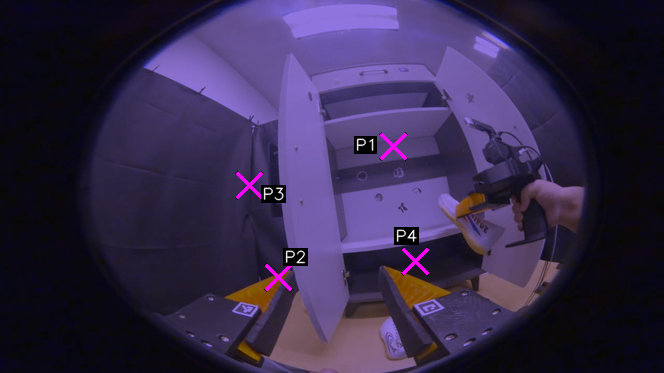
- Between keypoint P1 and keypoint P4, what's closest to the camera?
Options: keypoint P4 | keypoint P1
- keypoint P4
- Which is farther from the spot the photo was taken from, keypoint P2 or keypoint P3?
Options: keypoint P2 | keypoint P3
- keypoint P3
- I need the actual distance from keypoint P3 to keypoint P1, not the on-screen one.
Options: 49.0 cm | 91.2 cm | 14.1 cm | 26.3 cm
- 91.2 cm
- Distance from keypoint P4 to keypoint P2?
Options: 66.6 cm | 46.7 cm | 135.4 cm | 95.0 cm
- 66.6 cm
